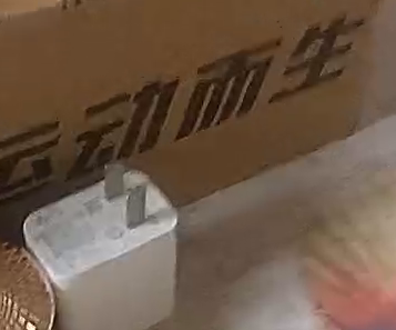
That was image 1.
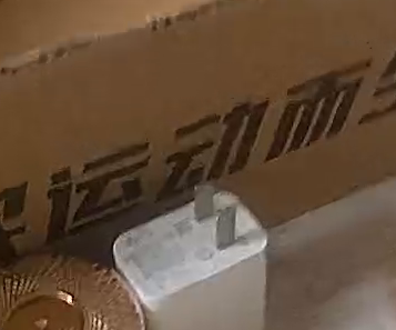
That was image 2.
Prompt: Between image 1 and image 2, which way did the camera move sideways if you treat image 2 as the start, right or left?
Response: Right

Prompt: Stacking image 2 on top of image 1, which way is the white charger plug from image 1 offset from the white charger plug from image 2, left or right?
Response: Left

